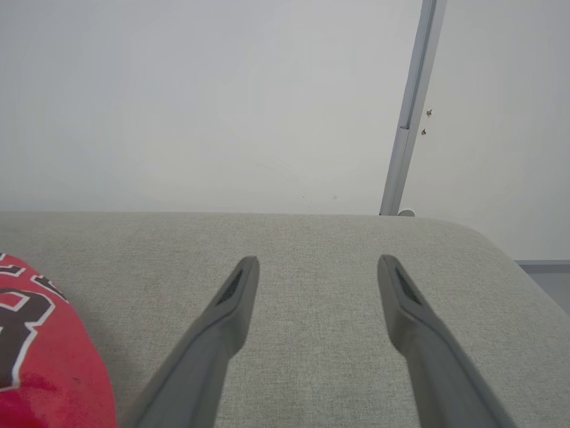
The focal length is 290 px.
> please estimate depth for point (356, 236)
0.379 metres
> Checking: how far is point (190, 161) from my camera right now?
0.554 metres
> what is the distance from camera to point (443, 225) minus the distance to point (530, 385)
0.229 metres
> Could you figure out which of point (496, 214) and point (200, 43) is farther away?
Point (496, 214)
